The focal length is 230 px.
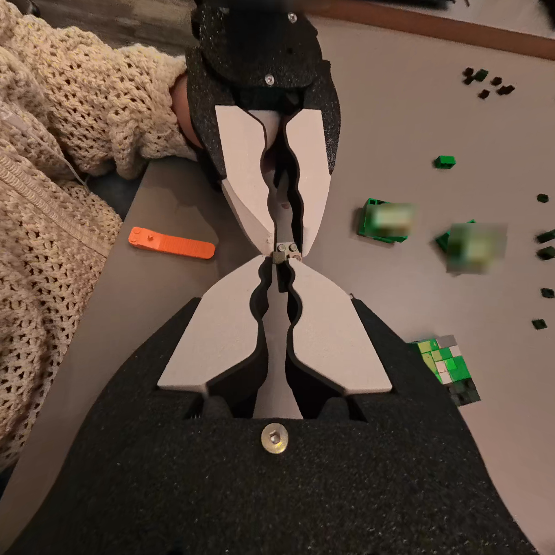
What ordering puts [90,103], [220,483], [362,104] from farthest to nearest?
1. [362,104]
2. [90,103]
3. [220,483]

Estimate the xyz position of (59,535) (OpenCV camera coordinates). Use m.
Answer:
(-0.035, 0.042, 0.038)

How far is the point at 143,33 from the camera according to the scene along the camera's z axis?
1194 millimetres

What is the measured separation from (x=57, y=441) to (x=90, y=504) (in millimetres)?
187

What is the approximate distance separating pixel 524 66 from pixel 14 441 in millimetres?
701

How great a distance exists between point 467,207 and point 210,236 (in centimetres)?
26.2

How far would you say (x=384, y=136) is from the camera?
0.862 ft

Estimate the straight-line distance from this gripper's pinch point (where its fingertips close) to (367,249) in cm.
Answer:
11.6

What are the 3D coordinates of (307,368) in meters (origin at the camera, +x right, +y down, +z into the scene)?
(0.009, 0.027, 0.068)

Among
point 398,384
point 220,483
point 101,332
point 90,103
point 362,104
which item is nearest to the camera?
point 220,483

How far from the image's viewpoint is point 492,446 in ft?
0.581

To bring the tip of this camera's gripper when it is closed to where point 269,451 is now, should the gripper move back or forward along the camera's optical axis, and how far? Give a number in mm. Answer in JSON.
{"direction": "back", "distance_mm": 95}

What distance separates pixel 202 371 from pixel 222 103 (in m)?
0.141

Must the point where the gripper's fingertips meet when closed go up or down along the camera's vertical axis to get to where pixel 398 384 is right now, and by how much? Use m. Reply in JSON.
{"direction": "down", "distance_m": 0.039}

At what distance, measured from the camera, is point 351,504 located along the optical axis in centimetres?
4.1

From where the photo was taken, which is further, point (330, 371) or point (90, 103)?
point (90, 103)

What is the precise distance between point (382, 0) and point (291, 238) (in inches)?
14.15

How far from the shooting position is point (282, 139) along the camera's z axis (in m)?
0.144

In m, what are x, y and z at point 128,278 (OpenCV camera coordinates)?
(-0.128, 0.001, 0.199)

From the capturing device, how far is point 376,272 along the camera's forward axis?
21.4cm

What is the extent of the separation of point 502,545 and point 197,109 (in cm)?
18.2

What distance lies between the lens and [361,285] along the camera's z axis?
0.688ft

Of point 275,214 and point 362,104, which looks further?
point 362,104

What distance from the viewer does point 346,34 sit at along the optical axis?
311 millimetres

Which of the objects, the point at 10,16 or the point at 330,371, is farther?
the point at 10,16

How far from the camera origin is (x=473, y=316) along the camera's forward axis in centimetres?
20.7

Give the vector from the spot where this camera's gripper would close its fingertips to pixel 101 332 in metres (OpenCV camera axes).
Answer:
(-0.140, 0.053, 0.042)
